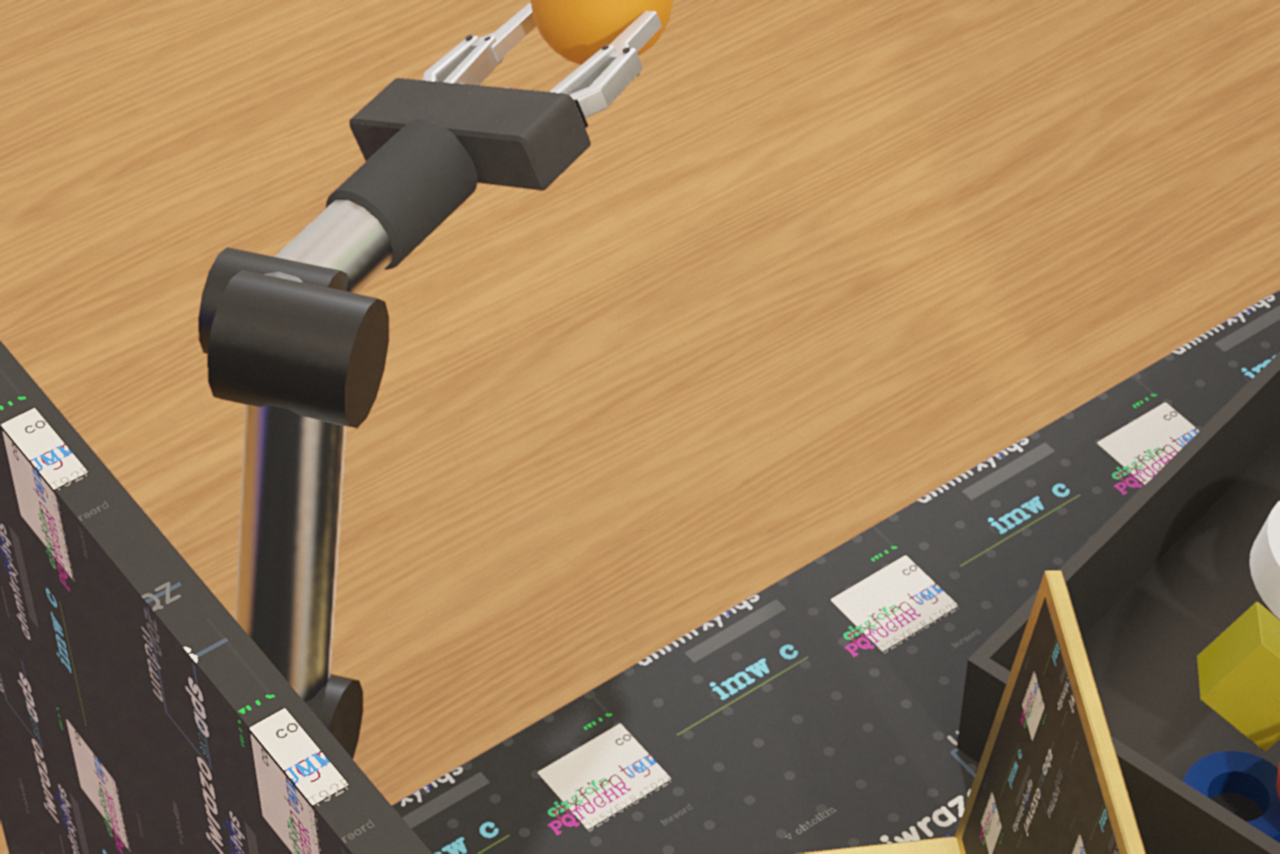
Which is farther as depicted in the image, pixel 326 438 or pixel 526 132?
pixel 526 132

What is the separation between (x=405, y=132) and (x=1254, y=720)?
1.772 feet

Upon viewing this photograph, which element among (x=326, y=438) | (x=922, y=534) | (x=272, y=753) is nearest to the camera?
(x=272, y=753)

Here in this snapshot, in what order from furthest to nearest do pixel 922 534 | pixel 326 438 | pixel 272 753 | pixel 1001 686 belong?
1. pixel 922 534
2. pixel 1001 686
3. pixel 326 438
4. pixel 272 753

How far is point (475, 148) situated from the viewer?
1.64m

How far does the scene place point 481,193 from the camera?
10.402 feet

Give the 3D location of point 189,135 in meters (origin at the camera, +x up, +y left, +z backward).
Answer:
(0.307, 0.474, -3.231)

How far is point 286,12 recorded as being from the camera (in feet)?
11.05

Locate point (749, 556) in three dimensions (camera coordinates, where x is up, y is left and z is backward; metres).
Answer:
(-0.120, -0.101, -2.836)

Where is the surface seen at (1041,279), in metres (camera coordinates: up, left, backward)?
(0.148, -0.403, -3.086)

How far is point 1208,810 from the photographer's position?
150.1cm

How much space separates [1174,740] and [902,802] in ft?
0.49

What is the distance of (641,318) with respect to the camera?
3047 mm

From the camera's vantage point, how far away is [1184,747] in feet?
5.31

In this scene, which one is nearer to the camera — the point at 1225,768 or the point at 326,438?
the point at 326,438

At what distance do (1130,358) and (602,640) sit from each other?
2.052ft

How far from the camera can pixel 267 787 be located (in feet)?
3.31

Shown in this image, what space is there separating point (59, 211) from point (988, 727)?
178.5 centimetres

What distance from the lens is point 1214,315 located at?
10.010 ft

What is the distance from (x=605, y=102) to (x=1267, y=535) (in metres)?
0.42

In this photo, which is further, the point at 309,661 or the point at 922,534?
the point at 922,534

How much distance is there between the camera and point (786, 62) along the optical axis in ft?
10.87

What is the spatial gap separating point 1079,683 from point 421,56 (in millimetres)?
2055
